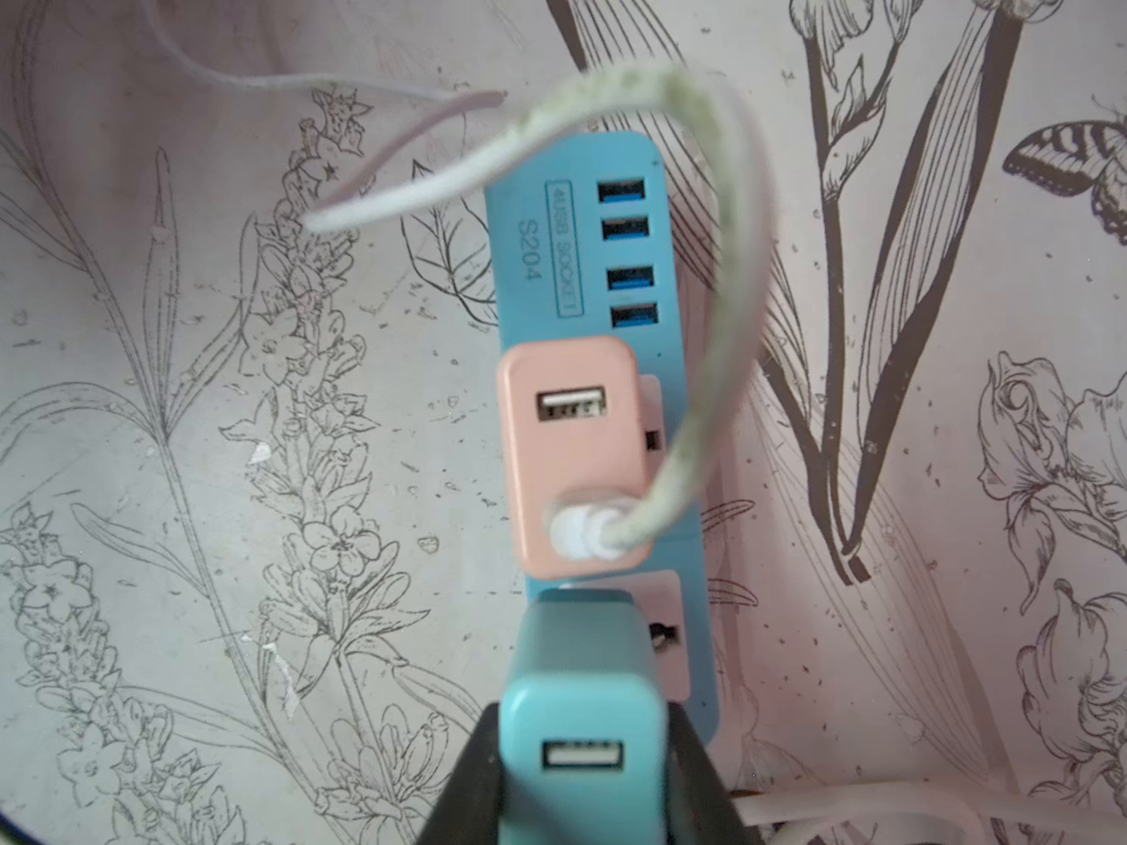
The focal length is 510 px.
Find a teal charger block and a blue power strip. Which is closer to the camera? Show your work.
Teal charger block: at (581, 710), depth ~ 7.5 cm
Blue power strip: at (581, 243), depth ~ 13.2 cm
Comparison: 7.5 < 13.2
Closer: teal charger block
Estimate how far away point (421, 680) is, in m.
0.16
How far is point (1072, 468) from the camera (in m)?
0.18
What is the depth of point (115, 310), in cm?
15.5
